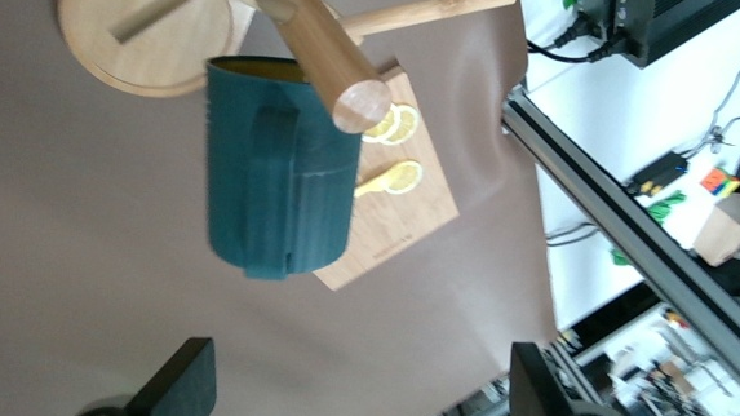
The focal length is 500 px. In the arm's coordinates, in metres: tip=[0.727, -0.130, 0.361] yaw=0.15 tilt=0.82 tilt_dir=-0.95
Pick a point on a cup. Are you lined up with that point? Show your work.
Cup: at (280, 162)
Where the gripper would land if lowered straight down: (287, 208)
Error right in the image ≈ 0.002 m
Error up in the image ≈ 0.023 m
Image right, in the arm's axes = (cos(yaw), sin(yaw)) = (cos(0.15), sin(0.15)) = (0.989, 0.149)
Image up, in the arm's axes = (-sin(yaw), cos(yaw)) = (-0.149, 0.989)
Move = error right · image right + error up · image up = 0.002 · (0.989, 0.149) + 0.023 · (-0.149, 0.989) = (-0.001, 0.023) m
Target = tip + move = (0.727, -0.130) + (-0.001, 0.023) = (0.726, -0.107) m
Distance to move = √((-0.001)² + 0.023²) = 0.023 m
Lined up (within 0.02 m)? 0.023 ≥ 0.02, so no
